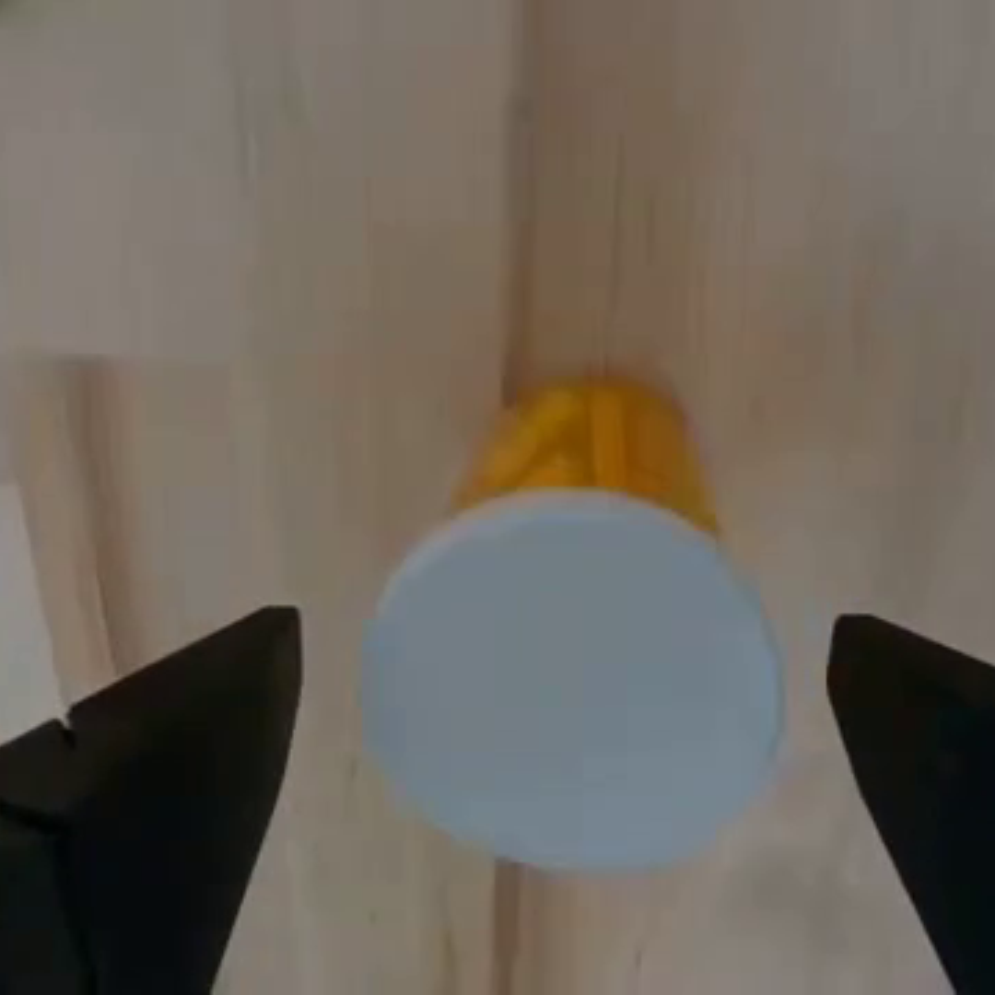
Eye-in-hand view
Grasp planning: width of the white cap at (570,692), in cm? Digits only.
3.2
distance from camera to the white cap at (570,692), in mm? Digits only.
69
